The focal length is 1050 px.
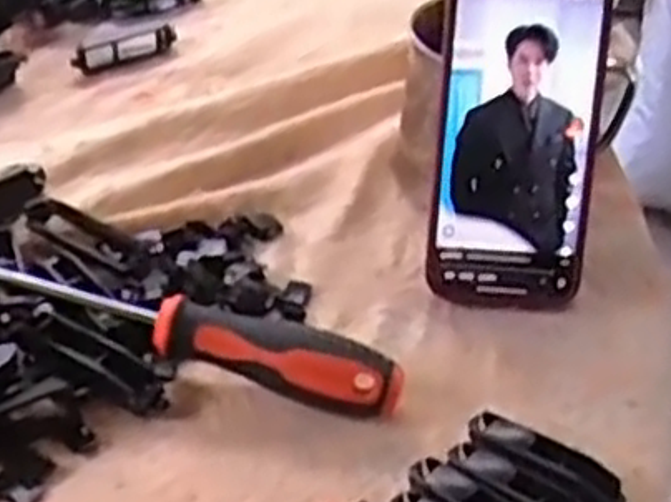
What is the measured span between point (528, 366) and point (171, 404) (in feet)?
0.538

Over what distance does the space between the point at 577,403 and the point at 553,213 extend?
0.092 metres

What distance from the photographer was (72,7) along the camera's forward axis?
0.676 meters

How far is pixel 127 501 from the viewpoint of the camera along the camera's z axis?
0.417 m

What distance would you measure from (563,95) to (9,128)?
30.2 cm

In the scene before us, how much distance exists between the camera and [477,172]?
50.5 centimetres

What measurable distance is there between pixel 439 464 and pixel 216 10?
1.281 ft

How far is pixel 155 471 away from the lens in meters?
0.429

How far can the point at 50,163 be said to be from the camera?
22.64 inches

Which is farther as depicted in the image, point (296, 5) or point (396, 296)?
point (296, 5)

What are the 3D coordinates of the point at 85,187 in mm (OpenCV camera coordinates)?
(-130, -32, 556)

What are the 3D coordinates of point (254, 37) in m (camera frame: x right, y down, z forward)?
(-0.051, -0.132, 0.684)

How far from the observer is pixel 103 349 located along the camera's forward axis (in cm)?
45.6

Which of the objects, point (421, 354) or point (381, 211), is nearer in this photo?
point (421, 354)

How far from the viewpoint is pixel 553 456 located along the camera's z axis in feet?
1.414

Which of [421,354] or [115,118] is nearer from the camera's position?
[421,354]

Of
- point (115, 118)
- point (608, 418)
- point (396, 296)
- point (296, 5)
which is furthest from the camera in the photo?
point (296, 5)

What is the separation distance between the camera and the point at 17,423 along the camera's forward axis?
441mm

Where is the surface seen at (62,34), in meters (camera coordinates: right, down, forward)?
(-0.170, -0.133, 0.676)

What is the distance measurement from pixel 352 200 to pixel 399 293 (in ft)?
0.220

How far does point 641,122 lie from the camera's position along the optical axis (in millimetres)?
1533

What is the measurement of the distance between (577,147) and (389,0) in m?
0.257

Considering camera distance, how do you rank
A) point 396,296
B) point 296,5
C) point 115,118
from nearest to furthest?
point 396,296, point 115,118, point 296,5
